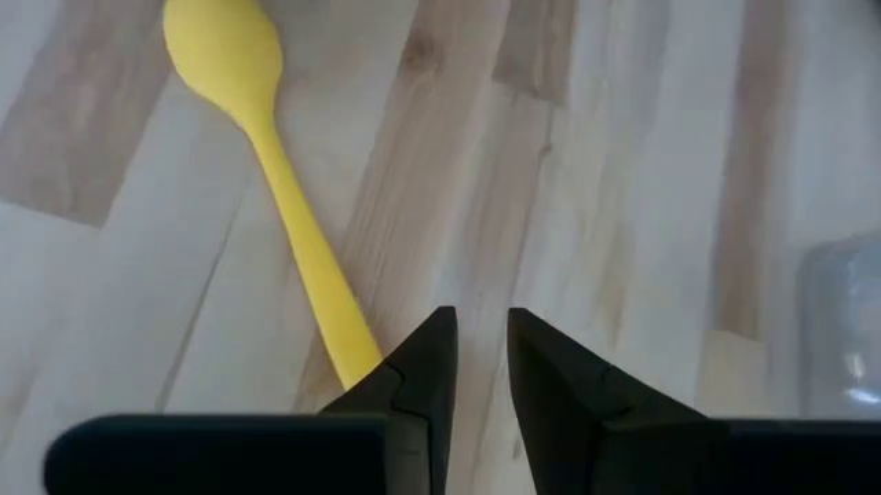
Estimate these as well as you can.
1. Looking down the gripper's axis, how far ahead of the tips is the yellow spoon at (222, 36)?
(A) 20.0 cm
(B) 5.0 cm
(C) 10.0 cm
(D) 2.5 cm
(C) 10.0 cm
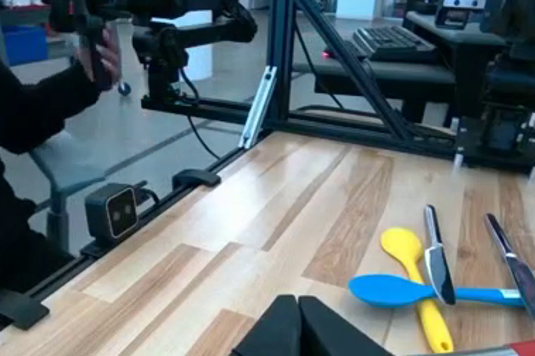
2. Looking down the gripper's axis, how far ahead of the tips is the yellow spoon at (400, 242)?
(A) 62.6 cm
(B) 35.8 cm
(B) 35.8 cm
